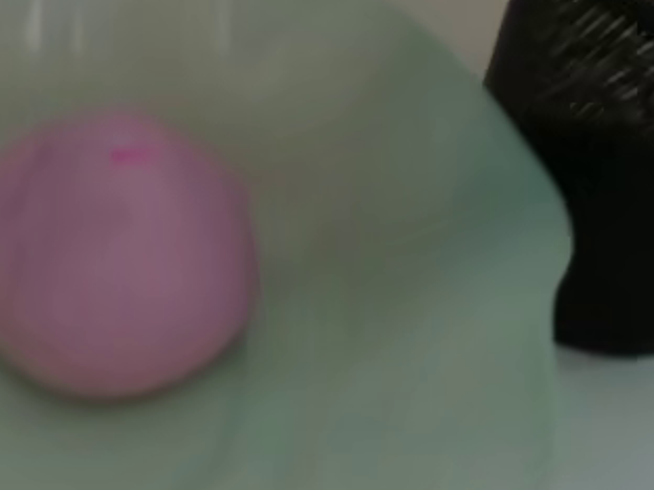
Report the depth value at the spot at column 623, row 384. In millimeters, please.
around 313 millimeters
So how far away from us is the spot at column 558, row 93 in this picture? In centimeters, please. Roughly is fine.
around 27 centimeters
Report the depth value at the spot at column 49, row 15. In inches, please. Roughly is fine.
around 13 inches
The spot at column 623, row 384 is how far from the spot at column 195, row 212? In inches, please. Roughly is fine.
around 5 inches
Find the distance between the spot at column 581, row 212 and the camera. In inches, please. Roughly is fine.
around 11 inches
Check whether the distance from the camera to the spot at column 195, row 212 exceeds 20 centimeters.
yes
